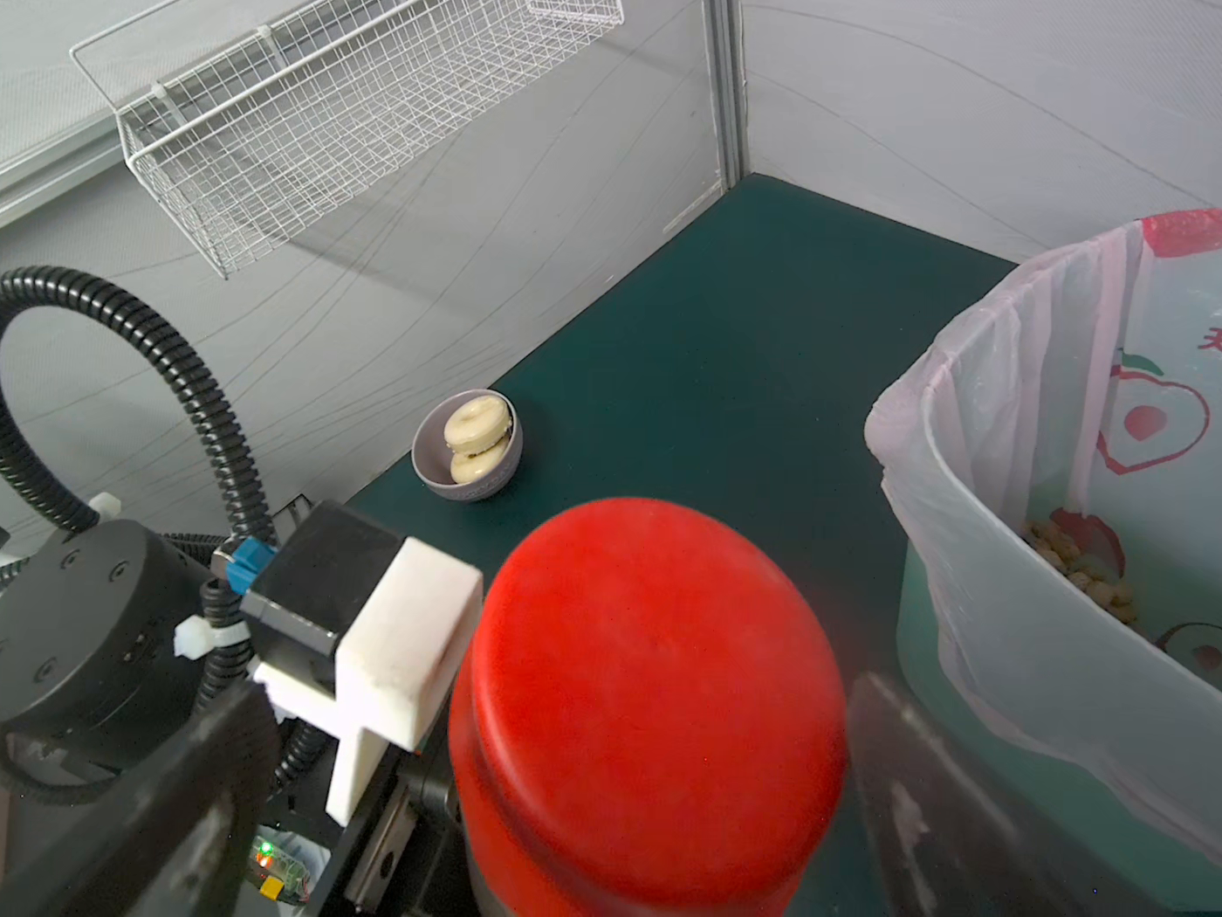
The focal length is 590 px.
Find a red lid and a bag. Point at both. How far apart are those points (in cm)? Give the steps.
Red lid: at (651, 707), depth ≈ 9.0 cm
Bag: at (1140, 402), depth ≈ 31.5 cm
Difference in the image plane ≈ 30.2 cm
Depth difference = 31.5 - 9.0 = 22.5 cm
Distance = sqrt(difference in the image plane^2 + depth difference^2) = sqrt(30.2^2 + 22.5^2) = 37.7 cm
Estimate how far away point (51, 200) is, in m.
0.467
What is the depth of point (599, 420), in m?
0.651
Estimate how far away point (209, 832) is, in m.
0.081
